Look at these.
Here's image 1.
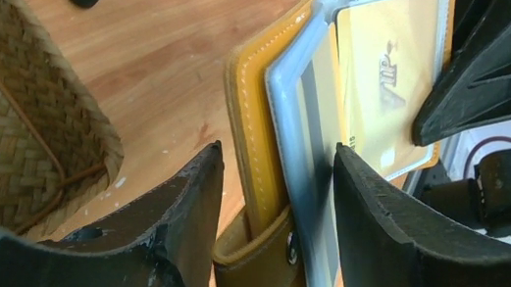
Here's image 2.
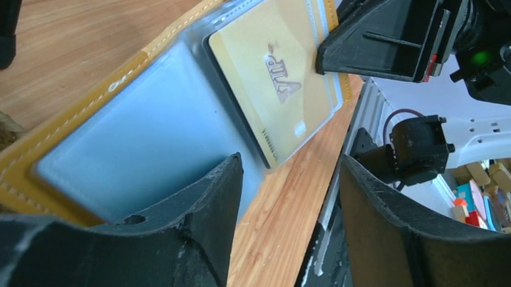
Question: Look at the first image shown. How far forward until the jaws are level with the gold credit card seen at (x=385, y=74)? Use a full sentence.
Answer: The forward distance from the fingertips along the approach axis to the gold credit card seen at (x=385, y=74) is 3.9 cm.

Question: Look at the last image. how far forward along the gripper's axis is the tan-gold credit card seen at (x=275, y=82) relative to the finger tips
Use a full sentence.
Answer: Only counting the approach direction, the tan-gold credit card seen at (x=275, y=82) is forward of the fingertip plane by 3.1 cm.

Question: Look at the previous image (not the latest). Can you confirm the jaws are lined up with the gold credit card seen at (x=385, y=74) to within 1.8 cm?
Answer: No.

